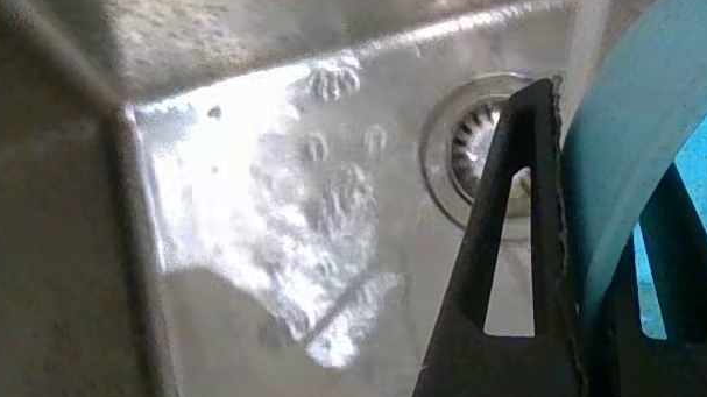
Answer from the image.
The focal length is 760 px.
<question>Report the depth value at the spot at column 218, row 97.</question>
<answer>0.514 metres</answer>
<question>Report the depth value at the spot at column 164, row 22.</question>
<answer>0.449 metres</answer>
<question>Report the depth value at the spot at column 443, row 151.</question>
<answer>0.492 metres</answer>
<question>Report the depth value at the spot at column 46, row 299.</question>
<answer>0.362 metres</answer>
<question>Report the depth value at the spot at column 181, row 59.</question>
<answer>0.483 metres</answer>
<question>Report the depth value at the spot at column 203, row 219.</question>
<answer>0.489 metres</answer>
